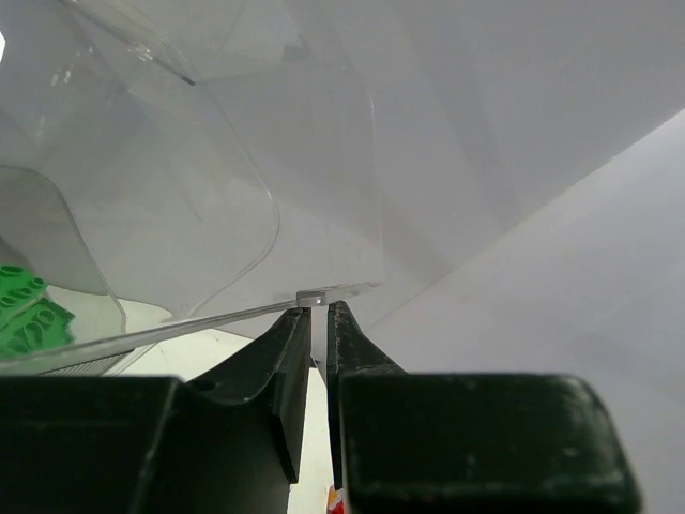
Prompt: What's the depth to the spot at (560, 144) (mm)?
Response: Around 732 millimetres.

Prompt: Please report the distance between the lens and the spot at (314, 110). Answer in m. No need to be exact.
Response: The depth is 0.48 metres.

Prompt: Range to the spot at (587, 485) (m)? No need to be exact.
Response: That's 0.03 metres.

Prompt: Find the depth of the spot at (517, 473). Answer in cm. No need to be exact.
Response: About 3 centimetres.

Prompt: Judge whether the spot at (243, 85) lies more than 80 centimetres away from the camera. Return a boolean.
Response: false

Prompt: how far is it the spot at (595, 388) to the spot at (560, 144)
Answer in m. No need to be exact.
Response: 0.44 metres or so.

